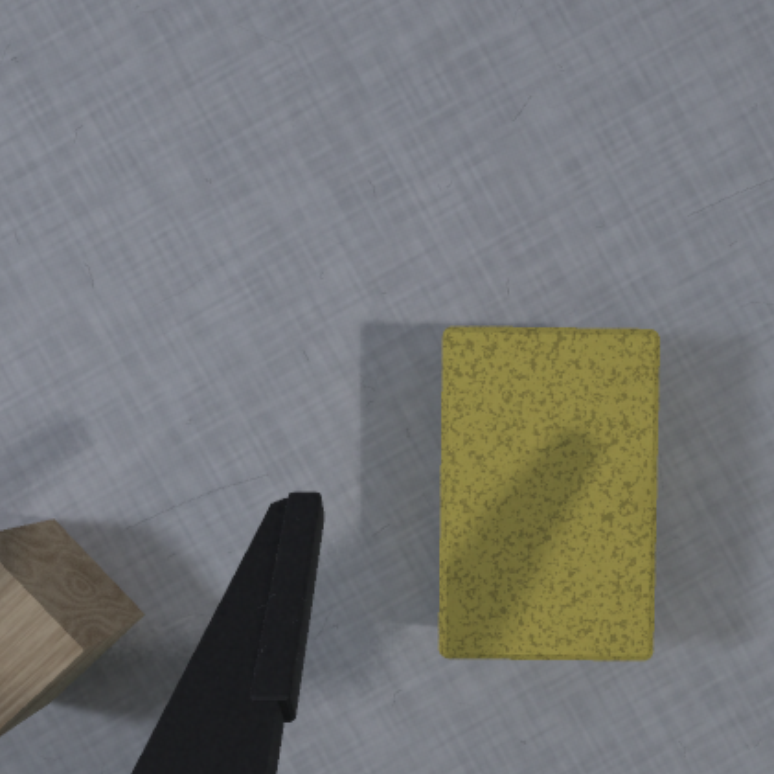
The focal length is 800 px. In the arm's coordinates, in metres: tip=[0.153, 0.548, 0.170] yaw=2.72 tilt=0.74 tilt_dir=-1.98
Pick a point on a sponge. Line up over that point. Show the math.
Sponge: pixel (548, 493)
Spot straight below the gripper: (567, 477)
Offset right in the picture ≈ -0.006 m
Offset up in the picture ≈ -0.005 m
Picture right, in the arm's axes = (cos(yaw), sin(yaw)) = (cos(2.72), sin(2.72)) = (-0.912, 0.409)
Picture up, in the arm's axes = (-sin(yaw), cos(yaw)) = (-0.409, -0.912)
Move = offset right × picture right + offset up × picture up = -0.006 × (-0.912, 0.409) + (-0.005) × (-0.409, -0.912) = (0.008, 0.002) m
Target = tip + move = (0.153, 0.548) + (0.008, 0.002) = (0.161, 0.550) m
Length of the move = √(0.008² + 0.002²) = 0.008 m
Lined up already (within 0.02 m)? 0.008 < 0.02, so yes
